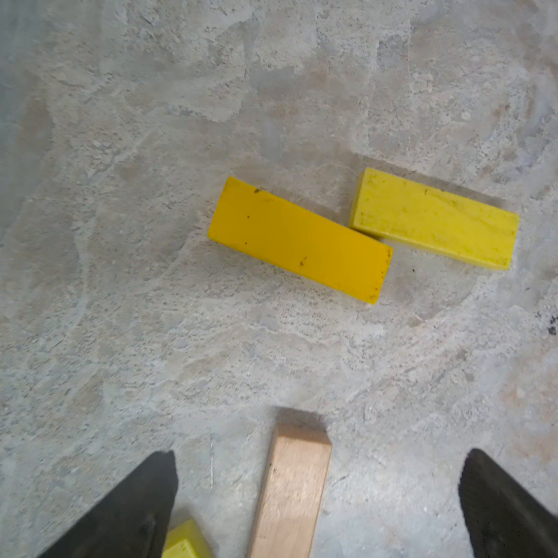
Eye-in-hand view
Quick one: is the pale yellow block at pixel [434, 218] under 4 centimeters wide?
yes
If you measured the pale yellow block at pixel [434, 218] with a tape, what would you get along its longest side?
about 8.7 centimeters
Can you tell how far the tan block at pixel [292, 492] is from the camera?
about 16.4 centimeters
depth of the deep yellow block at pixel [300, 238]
about 16.3 centimeters
